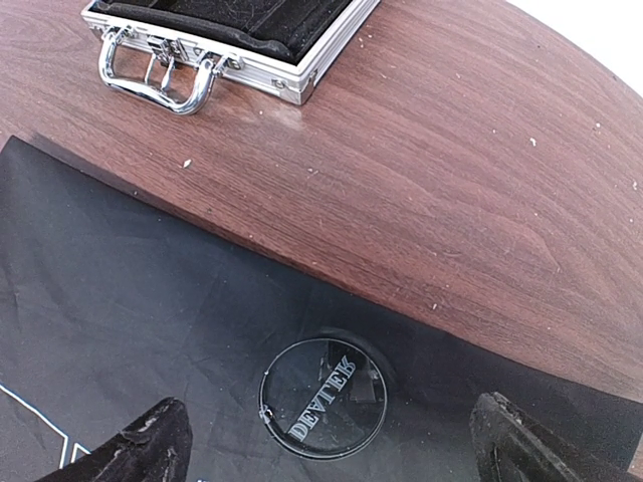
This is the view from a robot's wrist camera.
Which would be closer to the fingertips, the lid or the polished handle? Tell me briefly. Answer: The lid is the nearer one.
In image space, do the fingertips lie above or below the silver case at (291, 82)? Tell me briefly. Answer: In the picture, the fingertips are below the silver case at (291, 82).
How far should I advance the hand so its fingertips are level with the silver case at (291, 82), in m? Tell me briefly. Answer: About 0.132 meters, forward only.
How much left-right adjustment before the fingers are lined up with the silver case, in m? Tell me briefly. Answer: Around 0.021 meters left.
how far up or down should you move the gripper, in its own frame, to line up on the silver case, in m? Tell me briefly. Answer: Around 0.096 meters up, I think.
